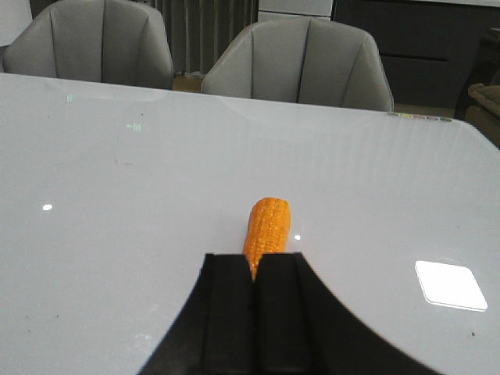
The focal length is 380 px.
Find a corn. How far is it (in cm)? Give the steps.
Location: (269, 219)
Endpoints: (247, 235), (286, 242)
Size in the image = sqrt((286 - 247)^2 + (242 - 235)^2) = 40 px
Real size: about 3.8 cm
Depth = focal length * real size / size in the image = 380 * 3.8 / 40 = 36.1 cm
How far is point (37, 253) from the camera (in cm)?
38.6
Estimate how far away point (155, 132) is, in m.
0.692
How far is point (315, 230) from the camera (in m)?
0.453
